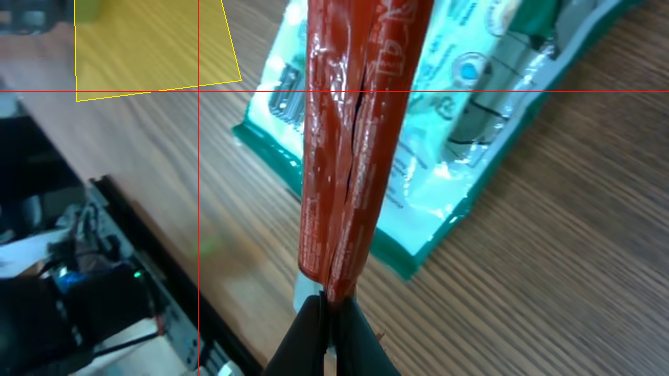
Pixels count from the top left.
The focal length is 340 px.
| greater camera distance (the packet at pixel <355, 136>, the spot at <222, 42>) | the spot at <222, 42> |
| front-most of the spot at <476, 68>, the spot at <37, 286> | the spot at <476, 68> |
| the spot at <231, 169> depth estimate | 26.4cm |
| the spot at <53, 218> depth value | 229.7cm |
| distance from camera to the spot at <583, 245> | 13.9cm |
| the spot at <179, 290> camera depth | 34.1cm |
